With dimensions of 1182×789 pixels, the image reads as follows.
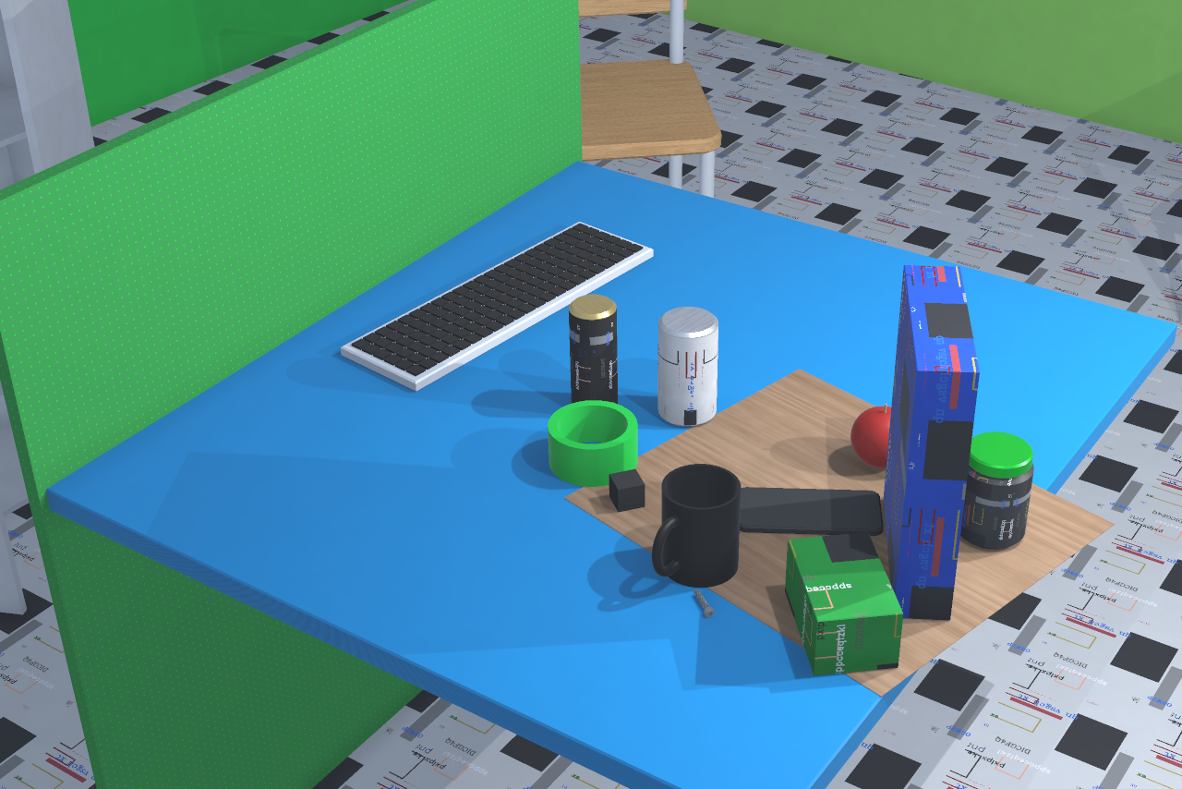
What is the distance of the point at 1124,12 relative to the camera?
13.766 ft

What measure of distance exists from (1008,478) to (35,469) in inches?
39.75

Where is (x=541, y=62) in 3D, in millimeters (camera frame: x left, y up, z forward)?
(69, 460, 2394)

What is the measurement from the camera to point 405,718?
256.5 centimetres

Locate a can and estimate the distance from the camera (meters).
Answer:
(593, 348), 1.903 meters

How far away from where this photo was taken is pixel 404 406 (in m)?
1.981

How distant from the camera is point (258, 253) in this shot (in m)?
2.026

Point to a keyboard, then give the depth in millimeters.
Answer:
(495, 305), 2145 millimeters

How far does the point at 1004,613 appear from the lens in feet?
8.999

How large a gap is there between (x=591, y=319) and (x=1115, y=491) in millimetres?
1480

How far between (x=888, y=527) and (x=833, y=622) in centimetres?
21.2

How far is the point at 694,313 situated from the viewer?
1.904m

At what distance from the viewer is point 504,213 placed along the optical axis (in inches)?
94.48

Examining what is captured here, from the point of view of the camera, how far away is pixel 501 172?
2.392 meters

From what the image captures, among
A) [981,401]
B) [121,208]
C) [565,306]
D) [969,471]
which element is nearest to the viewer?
[969,471]

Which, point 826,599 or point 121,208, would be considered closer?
point 826,599

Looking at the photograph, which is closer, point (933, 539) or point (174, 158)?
point (933, 539)

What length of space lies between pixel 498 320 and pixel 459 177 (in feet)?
0.948

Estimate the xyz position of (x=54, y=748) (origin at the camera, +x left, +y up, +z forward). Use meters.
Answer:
(0.784, -0.518, 2.524)
